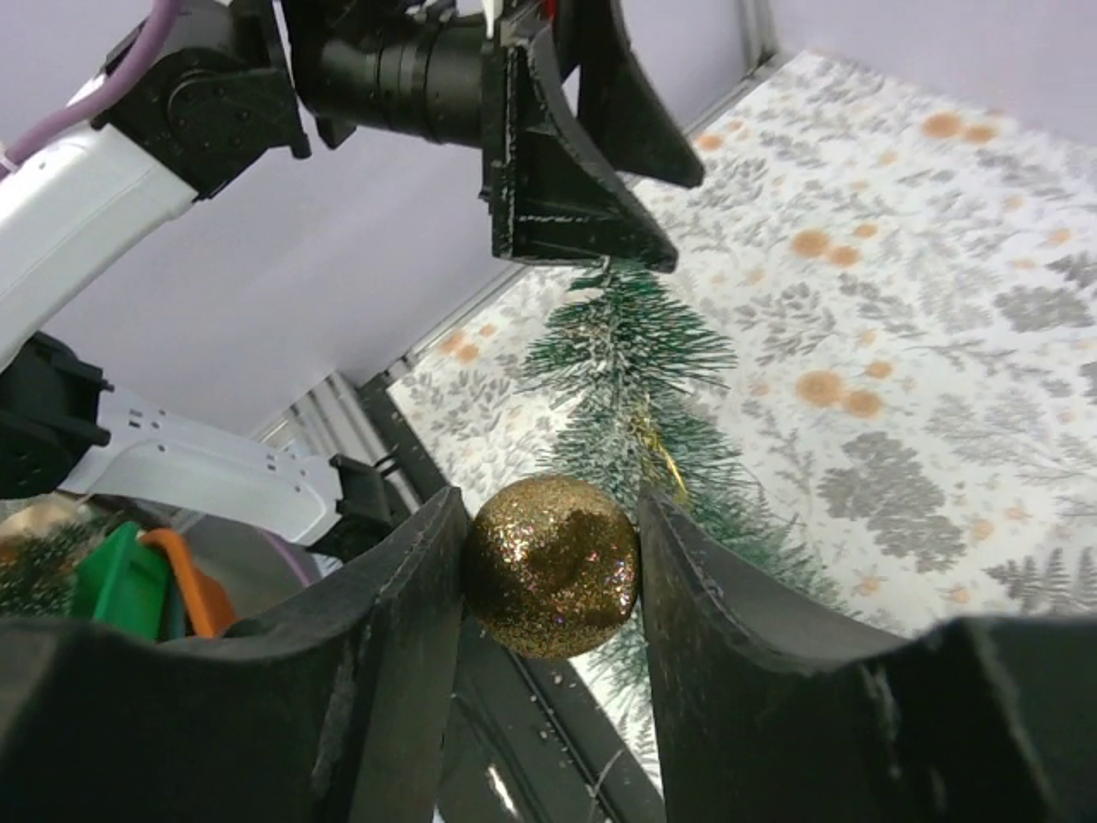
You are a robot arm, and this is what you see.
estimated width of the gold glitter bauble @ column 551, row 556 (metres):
0.025
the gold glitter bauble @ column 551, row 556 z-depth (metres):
0.127
